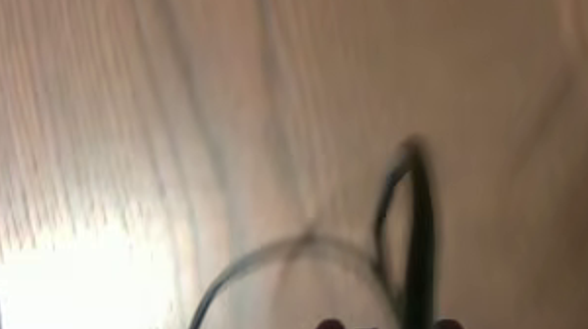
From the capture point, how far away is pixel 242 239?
1.308ft

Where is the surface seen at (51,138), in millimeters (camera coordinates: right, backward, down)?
(-143, -408, -17)

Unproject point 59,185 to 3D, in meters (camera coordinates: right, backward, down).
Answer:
(-0.138, -0.407, 0.012)

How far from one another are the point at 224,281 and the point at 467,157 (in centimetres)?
16.7

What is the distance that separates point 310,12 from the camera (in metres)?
0.40

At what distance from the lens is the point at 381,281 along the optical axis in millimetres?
392

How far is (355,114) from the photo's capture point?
396 millimetres

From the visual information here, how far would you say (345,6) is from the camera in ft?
1.31

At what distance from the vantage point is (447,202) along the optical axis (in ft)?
1.28

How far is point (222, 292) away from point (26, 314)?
4.52 inches

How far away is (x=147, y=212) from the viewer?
403mm

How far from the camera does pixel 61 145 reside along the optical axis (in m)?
0.41

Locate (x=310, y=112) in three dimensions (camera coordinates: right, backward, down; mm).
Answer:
(12, -398, -32)

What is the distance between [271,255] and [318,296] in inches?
1.50

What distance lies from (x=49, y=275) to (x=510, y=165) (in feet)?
0.94

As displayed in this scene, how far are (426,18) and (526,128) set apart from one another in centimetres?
9.5

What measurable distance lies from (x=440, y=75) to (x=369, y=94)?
0.05m

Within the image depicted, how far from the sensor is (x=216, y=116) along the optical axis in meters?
0.40
